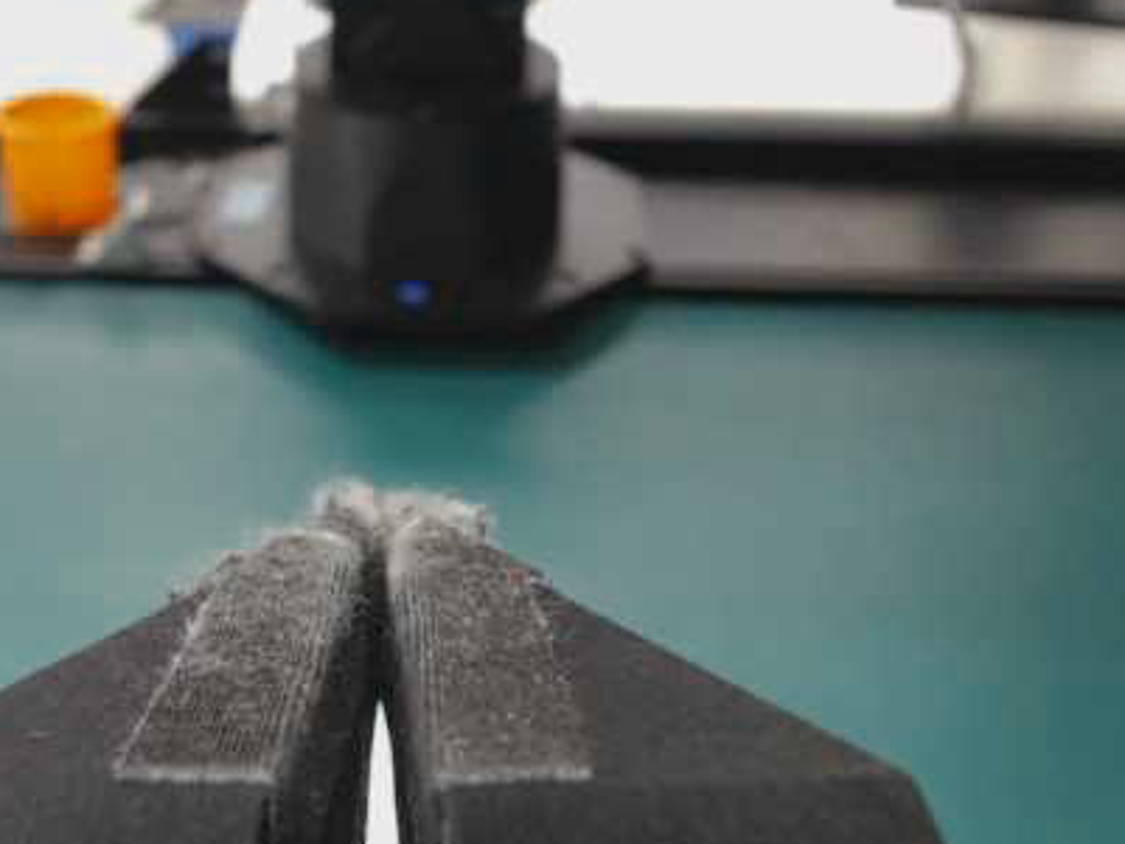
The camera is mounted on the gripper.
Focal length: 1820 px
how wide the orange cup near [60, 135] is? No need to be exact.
roughly 6 cm
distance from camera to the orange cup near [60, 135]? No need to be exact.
roughly 85 cm
